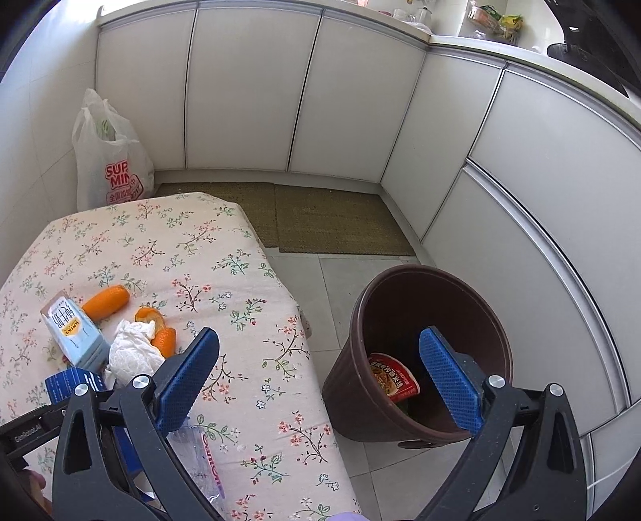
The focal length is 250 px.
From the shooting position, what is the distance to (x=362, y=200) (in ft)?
3.453

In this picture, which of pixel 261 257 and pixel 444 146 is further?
pixel 444 146

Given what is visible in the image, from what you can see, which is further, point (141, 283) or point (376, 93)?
point (376, 93)

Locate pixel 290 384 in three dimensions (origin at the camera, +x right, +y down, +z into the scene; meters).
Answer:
(-0.031, 0.127, 0.232)

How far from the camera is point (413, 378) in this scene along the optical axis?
429mm

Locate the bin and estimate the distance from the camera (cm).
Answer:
(360, 385), 24.6 cm

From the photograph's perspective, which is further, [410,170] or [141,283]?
[410,170]

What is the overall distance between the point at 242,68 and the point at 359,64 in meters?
0.390

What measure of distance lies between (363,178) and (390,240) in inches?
12.10

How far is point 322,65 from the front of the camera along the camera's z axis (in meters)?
0.632

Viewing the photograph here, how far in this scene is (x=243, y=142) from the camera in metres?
0.795

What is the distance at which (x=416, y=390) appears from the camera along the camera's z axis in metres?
0.412

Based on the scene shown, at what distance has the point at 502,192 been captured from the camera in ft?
1.464

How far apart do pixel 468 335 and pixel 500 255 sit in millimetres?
242

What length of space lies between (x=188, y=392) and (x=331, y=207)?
3.054 feet

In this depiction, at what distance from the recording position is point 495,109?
416 mm

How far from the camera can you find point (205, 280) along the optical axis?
0.297 m

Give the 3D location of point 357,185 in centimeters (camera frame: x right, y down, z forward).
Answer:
(16.0, -33.4, 104.4)
